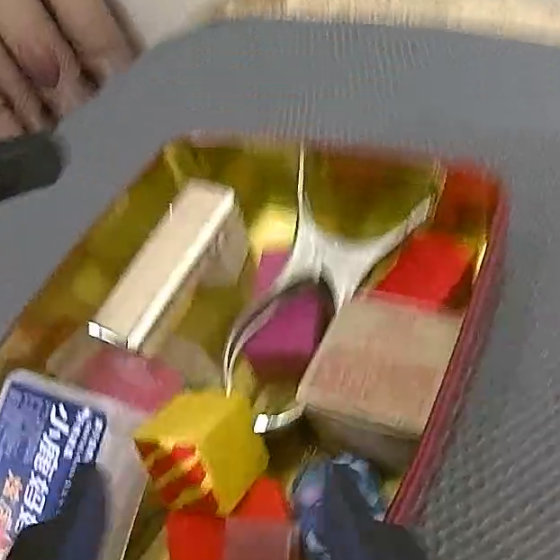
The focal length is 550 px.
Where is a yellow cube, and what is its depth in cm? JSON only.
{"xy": [203, 453], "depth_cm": 17.4}
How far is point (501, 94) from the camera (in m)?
0.284
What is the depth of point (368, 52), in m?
0.364
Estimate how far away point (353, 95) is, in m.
0.335
